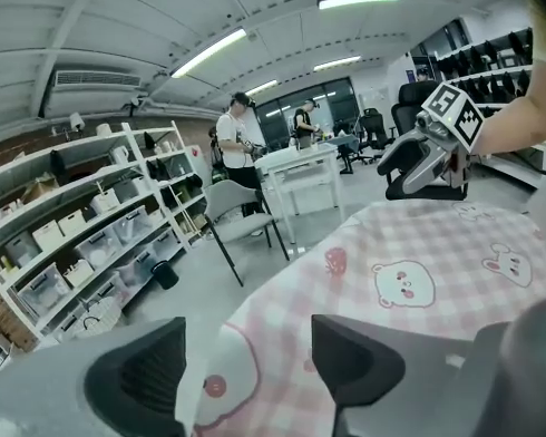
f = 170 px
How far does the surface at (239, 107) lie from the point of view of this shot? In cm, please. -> Roughly 169.7 centimeters.
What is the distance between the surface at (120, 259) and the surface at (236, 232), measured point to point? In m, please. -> Roughly 1.520 meters.
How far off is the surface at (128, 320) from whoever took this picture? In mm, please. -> Roughly 1122 millimeters.
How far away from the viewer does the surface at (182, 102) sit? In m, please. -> Roughly 3.207 meters.
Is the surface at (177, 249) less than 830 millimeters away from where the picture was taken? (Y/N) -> N.
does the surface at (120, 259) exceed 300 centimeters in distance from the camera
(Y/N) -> N.
